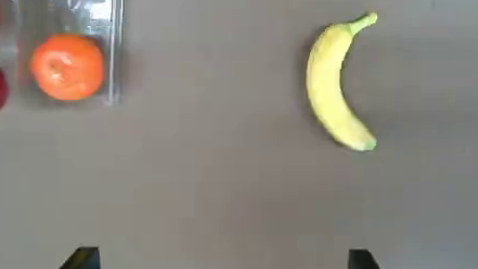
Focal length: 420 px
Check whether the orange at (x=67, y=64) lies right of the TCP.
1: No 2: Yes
1
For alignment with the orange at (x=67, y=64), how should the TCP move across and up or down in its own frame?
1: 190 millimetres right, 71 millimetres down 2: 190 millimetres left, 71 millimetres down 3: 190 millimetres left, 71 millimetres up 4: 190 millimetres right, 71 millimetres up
3
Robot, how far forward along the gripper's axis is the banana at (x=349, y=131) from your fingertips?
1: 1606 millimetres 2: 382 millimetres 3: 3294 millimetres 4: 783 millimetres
2
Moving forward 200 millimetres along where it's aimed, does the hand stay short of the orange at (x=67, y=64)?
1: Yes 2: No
1
